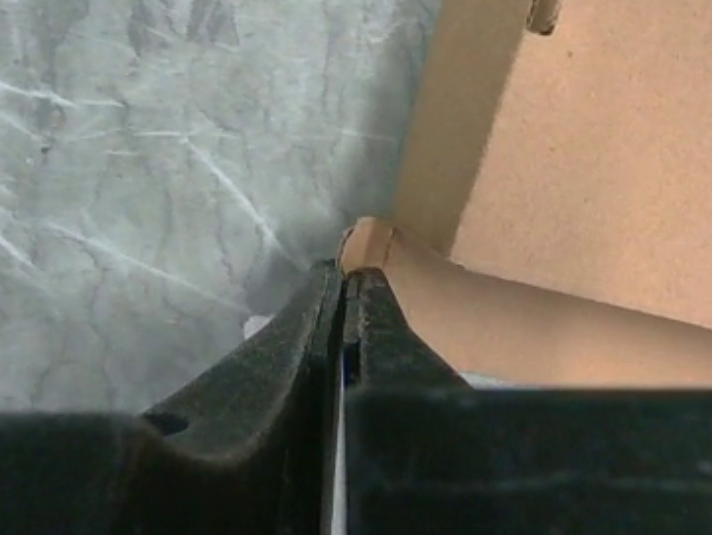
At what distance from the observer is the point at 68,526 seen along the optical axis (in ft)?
0.108

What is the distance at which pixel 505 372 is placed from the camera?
17.1 centimetres

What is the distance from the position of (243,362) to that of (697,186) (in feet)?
0.286

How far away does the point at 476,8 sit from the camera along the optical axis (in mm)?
133

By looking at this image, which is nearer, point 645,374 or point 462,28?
point 462,28

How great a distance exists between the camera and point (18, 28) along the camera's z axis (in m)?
0.132

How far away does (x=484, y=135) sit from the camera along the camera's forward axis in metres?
0.127

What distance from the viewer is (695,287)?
14.4cm

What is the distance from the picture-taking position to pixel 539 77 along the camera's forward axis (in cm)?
12.5

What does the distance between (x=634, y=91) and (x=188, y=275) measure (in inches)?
3.51

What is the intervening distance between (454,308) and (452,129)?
4.4 centimetres

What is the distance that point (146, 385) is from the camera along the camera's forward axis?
158mm

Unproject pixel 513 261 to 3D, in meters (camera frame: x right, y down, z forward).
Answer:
(0.027, -0.001, 0.133)

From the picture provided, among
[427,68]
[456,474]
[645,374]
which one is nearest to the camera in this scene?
[456,474]

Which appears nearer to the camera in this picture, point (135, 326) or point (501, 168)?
point (501, 168)

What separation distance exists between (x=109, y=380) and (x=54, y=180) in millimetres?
41

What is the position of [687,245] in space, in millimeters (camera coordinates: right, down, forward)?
(61, -4, 140)

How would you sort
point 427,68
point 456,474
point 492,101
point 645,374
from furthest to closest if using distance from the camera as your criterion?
point 645,374
point 427,68
point 492,101
point 456,474

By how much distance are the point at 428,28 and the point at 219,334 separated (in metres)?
0.074

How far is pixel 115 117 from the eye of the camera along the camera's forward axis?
5.53 inches

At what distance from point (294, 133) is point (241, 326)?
0.040m

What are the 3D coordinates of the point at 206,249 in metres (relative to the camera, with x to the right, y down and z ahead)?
(-0.029, -0.004, 0.152)

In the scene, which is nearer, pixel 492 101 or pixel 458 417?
pixel 458 417
